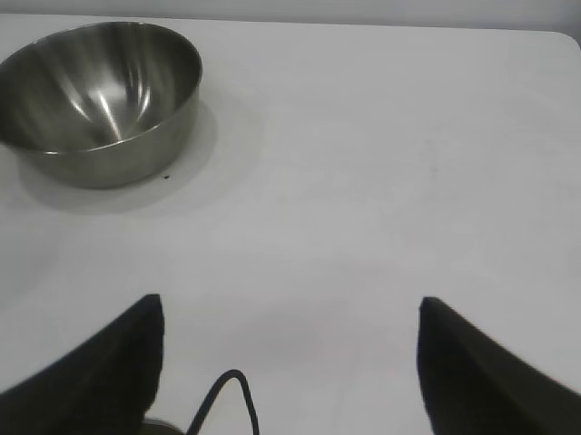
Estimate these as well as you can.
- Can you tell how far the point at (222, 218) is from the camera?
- 16.7 inches.
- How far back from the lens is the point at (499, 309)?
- 14.2 inches.
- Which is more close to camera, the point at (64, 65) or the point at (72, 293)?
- The point at (72, 293).
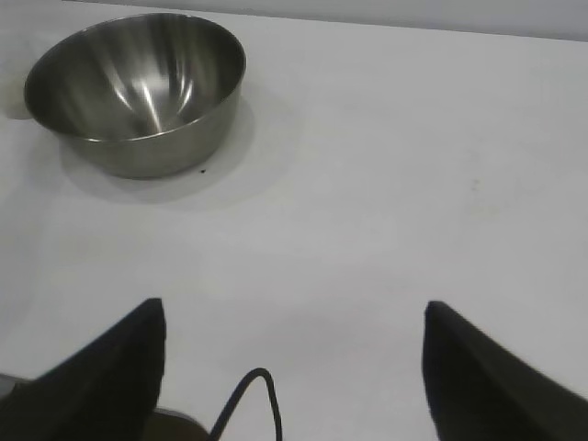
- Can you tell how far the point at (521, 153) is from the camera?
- 18.8 inches.
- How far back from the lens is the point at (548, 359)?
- 13.3 inches.
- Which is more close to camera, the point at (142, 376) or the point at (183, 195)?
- The point at (142, 376).
